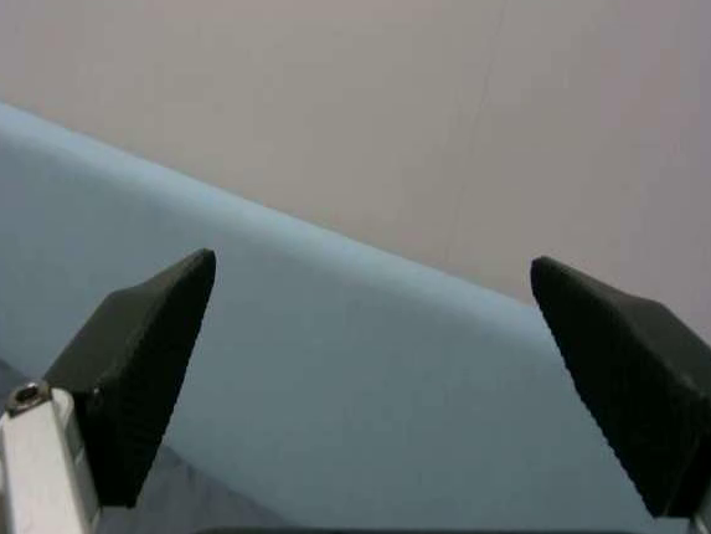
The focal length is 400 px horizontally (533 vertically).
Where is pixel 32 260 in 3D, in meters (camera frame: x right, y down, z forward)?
(-0.375, -0.006, 0.448)

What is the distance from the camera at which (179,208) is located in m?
0.407

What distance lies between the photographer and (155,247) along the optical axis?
41.3cm

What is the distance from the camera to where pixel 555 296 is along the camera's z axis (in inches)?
4.65

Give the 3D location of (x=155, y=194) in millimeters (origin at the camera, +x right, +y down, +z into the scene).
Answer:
(-209, -57, 411)

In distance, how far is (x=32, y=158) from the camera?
1.435 ft

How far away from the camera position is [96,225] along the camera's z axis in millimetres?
425

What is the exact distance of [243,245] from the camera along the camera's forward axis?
15.62 inches

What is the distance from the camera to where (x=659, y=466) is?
0.280 ft

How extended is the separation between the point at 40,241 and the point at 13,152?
0.083 meters

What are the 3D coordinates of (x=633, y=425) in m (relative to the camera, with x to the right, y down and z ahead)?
(0.062, 0.027, 0.092)

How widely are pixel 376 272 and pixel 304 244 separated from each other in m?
0.072

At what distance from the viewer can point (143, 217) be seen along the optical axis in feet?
1.358

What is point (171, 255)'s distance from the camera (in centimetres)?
41.2
